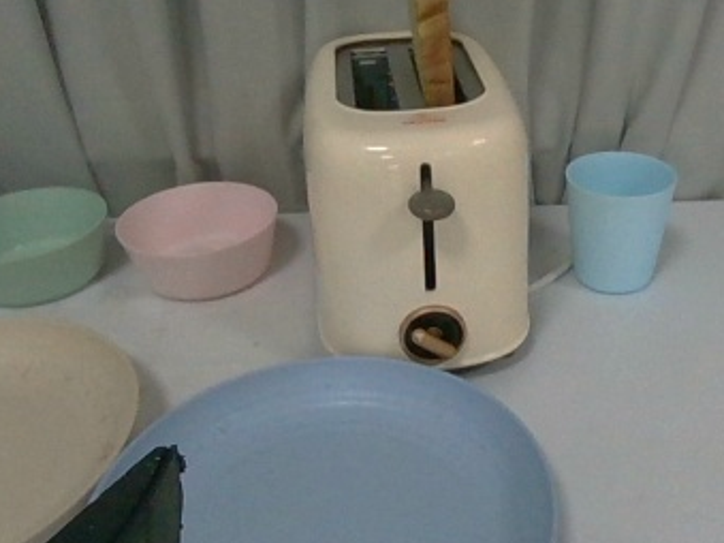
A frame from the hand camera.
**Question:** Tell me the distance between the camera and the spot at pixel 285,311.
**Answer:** Around 61.5 centimetres.

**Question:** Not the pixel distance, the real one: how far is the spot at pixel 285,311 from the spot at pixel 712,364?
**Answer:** Around 29.3 centimetres.

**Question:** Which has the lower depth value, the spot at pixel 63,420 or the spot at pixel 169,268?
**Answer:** The spot at pixel 63,420.

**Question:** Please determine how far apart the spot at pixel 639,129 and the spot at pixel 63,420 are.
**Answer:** Around 46.8 centimetres.

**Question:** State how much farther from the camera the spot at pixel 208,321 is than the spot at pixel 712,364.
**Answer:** Around 8.2 centimetres.

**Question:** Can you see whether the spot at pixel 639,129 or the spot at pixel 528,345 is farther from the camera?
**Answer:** The spot at pixel 639,129.

